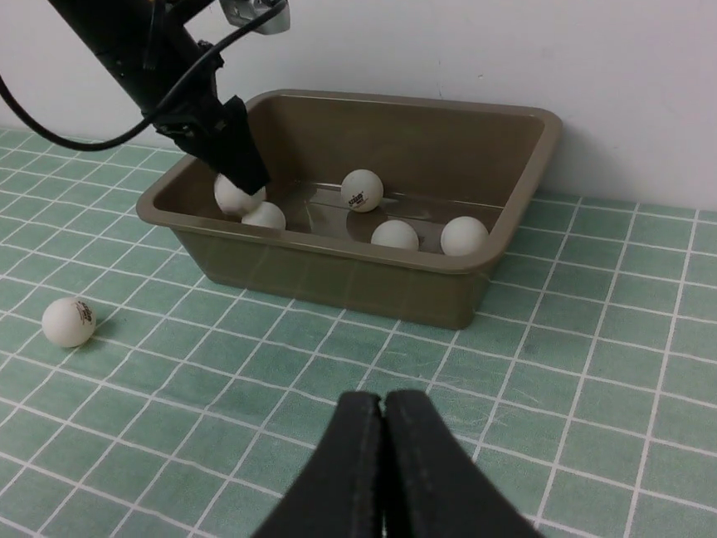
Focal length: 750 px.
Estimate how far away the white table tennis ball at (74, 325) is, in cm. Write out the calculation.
Real span ≈ 4.1 cm
Opposite edges: (44, 310), (91, 334)
Apparent span = √((91 − 44)² + (334 − 310)²) = 53 px
Depth = focal length × real span ÷ apparent span = 750 × 4.1 ÷ 53 = 58.0 cm
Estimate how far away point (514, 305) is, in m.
0.597
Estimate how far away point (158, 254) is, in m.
0.723
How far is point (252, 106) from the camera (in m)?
0.736
